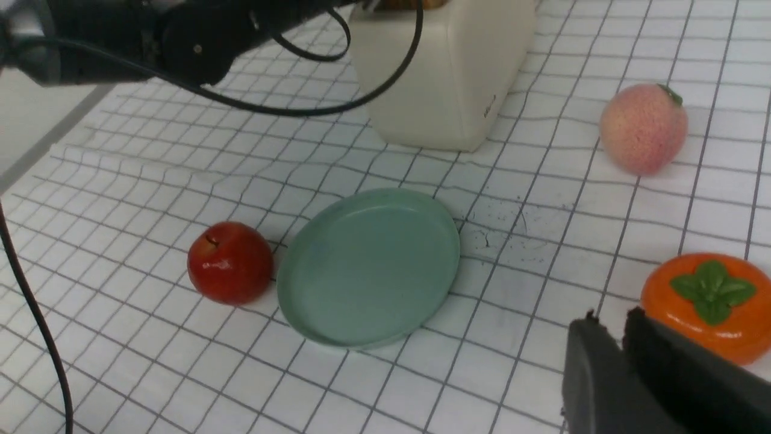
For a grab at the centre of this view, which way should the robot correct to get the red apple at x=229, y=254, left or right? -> left
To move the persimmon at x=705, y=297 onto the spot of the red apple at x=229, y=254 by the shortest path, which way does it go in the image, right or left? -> left
